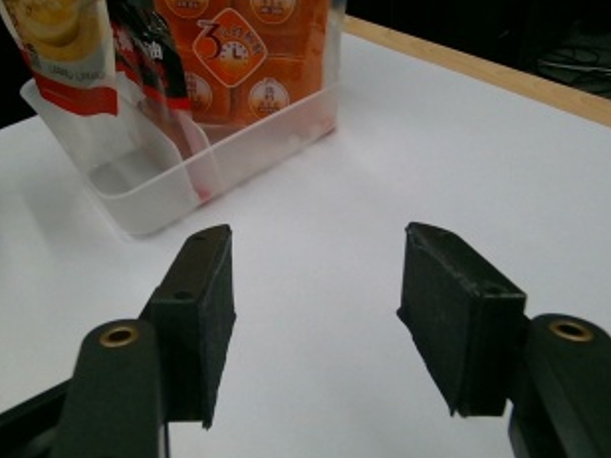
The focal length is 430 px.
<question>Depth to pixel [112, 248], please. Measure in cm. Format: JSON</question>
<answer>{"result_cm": 32.4}</answer>
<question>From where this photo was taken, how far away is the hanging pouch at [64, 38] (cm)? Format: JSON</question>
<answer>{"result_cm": 24.0}</answer>
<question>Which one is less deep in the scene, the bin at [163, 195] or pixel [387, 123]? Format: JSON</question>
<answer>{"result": "bin at [163, 195]"}</answer>
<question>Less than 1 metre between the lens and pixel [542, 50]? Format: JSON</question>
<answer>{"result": false}</answer>
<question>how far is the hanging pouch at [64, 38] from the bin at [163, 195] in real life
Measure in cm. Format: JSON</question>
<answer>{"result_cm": 11.5}</answer>
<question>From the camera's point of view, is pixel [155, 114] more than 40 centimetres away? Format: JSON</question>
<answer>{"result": false}</answer>
